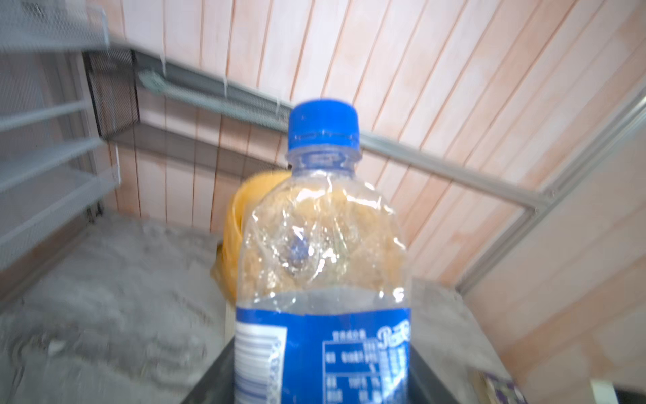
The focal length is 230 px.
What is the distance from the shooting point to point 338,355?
0.065 m

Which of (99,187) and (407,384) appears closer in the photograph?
(407,384)

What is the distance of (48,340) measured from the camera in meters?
0.366

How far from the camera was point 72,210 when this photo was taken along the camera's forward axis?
1.295ft

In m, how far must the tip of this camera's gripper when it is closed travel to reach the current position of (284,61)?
0.513

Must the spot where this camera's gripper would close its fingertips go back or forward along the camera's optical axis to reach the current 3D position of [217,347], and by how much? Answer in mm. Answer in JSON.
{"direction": "forward", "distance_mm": 342}

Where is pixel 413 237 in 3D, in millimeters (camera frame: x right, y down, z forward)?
(319, 89, 744)

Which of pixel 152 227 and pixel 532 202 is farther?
pixel 532 202

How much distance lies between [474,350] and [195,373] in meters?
0.709

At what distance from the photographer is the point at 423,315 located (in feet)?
2.209

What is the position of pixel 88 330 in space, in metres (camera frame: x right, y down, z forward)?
(-0.396, 0.197, 0.392)

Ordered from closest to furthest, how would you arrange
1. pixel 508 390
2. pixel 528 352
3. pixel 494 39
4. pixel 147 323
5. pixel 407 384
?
1. pixel 407 384
2. pixel 147 323
3. pixel 494 39
4. pixel 508 390
5. pixel 528 352

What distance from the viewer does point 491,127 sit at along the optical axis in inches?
22.21

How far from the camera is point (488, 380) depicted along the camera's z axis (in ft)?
1.760

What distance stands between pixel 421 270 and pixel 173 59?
2.971ft

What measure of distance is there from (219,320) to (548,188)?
0.931 meters

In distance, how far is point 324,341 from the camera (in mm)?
66

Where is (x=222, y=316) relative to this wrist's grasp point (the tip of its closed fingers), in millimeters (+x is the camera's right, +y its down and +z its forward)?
(-200, 165, 389)

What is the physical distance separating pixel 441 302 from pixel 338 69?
72.3 cm

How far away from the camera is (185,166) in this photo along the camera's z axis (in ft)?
1.882

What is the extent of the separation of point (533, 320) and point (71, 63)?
3.902ft

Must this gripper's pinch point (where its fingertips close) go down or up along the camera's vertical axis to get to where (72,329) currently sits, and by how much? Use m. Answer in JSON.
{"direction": "down", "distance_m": 0.142}

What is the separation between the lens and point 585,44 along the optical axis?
477 mm

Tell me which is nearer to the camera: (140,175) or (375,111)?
(375,111)

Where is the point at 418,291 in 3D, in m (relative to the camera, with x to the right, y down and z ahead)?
(0.335, 0.255, 0.745)

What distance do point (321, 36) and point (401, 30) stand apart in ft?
0.535

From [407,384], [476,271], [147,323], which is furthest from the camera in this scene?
[476,271]
